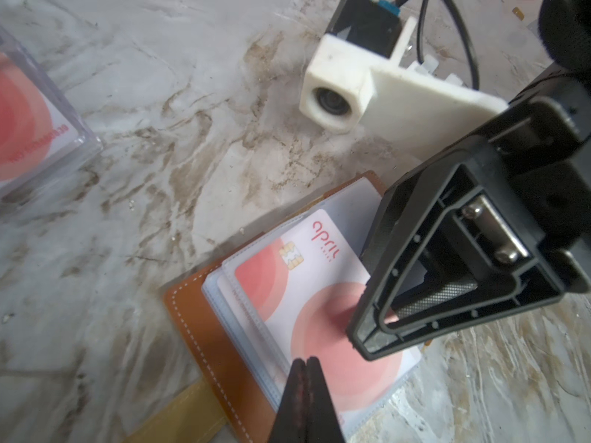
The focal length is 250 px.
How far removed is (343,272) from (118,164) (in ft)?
0.44

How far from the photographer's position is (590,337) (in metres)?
0.19

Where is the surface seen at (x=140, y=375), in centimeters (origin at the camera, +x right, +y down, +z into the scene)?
(-6.8, 6.4, 11.0)

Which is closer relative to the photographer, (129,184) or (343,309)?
(343,309)

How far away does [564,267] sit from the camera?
0.09m

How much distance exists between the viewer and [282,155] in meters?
0.18

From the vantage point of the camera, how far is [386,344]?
0.10 m

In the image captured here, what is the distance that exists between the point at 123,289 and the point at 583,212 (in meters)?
0.19

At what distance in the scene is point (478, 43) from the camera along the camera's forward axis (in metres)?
0.34

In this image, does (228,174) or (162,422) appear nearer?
(162,422)

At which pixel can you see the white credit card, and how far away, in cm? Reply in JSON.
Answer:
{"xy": [300, 292], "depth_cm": 12.2}

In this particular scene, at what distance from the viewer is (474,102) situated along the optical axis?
104mm

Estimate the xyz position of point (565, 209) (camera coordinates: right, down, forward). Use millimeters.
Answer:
(96, -4, 85)

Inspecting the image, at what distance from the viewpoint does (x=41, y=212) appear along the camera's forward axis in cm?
12.5

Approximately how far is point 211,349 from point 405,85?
0.14 metres

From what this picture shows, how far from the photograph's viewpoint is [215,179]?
15.7 centimetres

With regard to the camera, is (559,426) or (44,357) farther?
(559,426)

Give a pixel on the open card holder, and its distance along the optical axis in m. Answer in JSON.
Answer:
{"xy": [192, 318], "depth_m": 0.119}

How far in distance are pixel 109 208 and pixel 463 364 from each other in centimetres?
22.4
